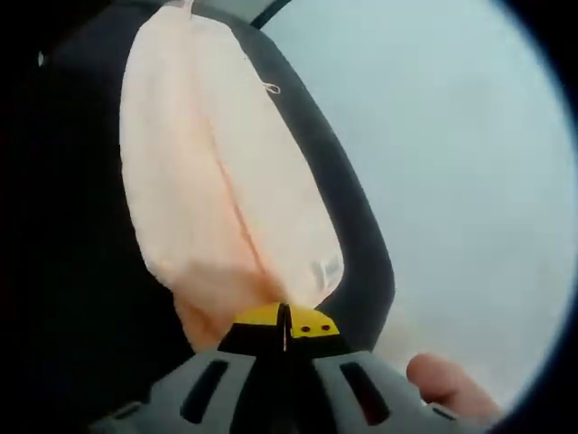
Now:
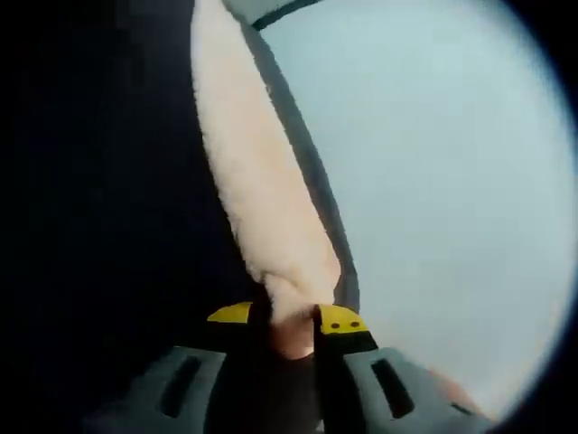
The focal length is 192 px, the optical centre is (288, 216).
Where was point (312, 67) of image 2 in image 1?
[317, 56]
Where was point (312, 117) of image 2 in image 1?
[328, 106]
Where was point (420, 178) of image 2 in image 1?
[439, 151]
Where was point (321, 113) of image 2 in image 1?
[334, 100]
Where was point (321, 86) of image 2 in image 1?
[330, 73]
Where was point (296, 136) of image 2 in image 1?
[310, 129]
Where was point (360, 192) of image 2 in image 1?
[383, 171]
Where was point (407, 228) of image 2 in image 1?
[433, 203]
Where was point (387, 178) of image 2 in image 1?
[407, 155]
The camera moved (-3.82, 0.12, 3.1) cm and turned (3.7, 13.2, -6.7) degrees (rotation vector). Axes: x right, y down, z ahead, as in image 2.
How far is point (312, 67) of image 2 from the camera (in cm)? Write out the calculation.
Match in image 1: (317, 56)
Lens distortion: too large to triangulate
Depth by eye ≈ 52.3 cm
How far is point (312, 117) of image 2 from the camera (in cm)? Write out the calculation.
Match in image 1: (328, 106)
Lens distortion: too large to triangulate
Depth by eye ≈ 53.3 cm
